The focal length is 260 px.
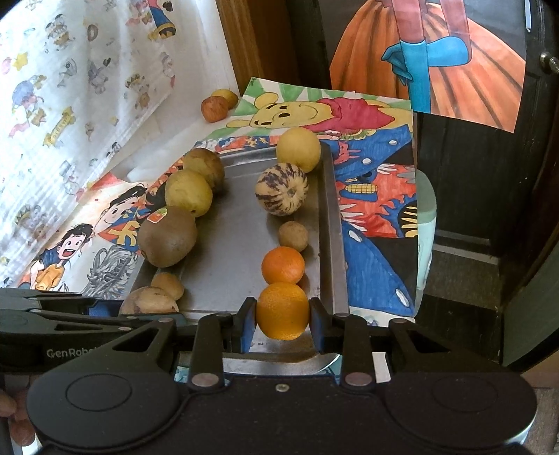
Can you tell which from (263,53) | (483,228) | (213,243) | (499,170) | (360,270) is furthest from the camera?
(483,228)

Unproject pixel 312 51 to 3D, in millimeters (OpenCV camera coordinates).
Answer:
(86, -561, 621)

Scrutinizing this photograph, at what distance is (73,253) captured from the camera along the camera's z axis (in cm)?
30.4

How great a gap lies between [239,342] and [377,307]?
4.78 inches

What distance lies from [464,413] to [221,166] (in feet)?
1.08

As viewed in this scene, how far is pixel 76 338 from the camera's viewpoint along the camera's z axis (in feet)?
0.28

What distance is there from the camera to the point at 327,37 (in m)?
0.57

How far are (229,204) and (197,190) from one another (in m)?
0.05

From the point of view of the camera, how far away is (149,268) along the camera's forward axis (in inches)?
9.63

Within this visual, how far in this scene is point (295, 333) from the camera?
130 mm

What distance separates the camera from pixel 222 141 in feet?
1.40

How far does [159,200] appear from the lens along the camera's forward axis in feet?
1.12

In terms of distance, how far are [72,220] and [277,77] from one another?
1.914ft

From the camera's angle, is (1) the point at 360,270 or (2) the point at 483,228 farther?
(2) the point at 483,228

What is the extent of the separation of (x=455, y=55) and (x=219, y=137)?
653 millimetres

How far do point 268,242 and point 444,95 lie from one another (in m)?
0.69

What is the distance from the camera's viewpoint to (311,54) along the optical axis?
63.1 centimetres

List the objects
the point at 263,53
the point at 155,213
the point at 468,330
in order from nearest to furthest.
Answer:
1. the point at 155,213
2. the point at 263,53
3. the point at 468,330

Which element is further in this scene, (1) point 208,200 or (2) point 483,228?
(2) point 483,228

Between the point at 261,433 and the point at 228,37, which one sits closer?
the point at 261,433

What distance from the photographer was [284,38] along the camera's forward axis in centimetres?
56.5

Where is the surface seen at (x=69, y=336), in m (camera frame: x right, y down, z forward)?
(-0.096, 0.042, 0.082)

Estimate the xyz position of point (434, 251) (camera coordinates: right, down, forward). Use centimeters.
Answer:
(61.3, 3.9, 93.5)
